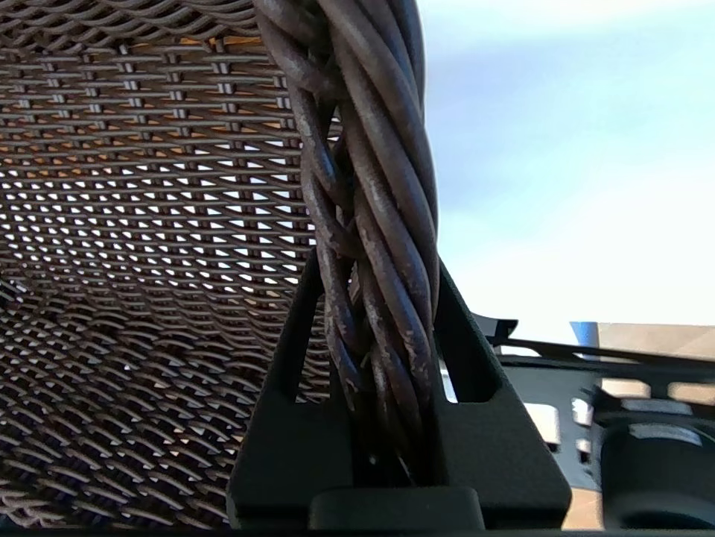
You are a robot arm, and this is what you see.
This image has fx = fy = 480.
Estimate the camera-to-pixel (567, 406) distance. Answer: 40.9 centimetres.
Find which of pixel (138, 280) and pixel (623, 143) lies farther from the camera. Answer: Pixel (623, 143).
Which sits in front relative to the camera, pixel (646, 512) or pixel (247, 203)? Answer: Pixel (247, 203).
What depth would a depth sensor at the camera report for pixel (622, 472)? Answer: 35.2 centimetres.
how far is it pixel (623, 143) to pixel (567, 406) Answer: 21.1 centimetres.
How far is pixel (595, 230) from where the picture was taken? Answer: 37.3 centimetres.
